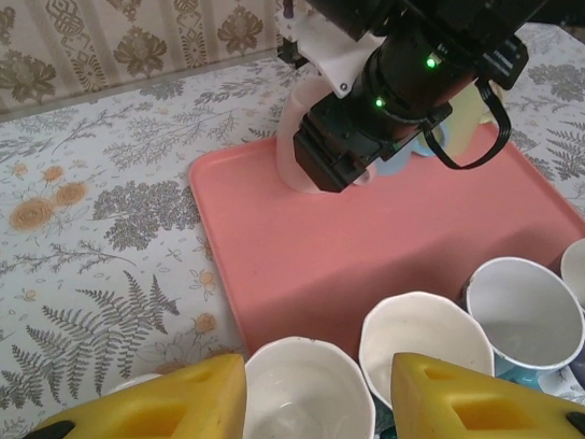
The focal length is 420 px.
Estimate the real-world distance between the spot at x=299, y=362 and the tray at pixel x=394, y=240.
19.8 cm
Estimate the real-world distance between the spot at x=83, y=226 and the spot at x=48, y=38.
24.7 cm
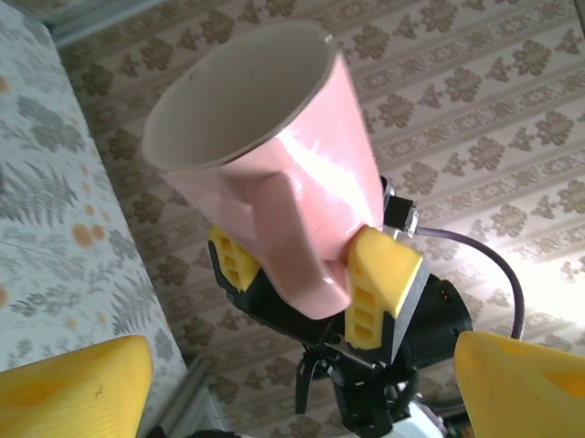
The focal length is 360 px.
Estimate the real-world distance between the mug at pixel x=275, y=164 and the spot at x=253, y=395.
76.6 cm
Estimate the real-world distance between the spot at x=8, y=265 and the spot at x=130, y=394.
43.8 cm
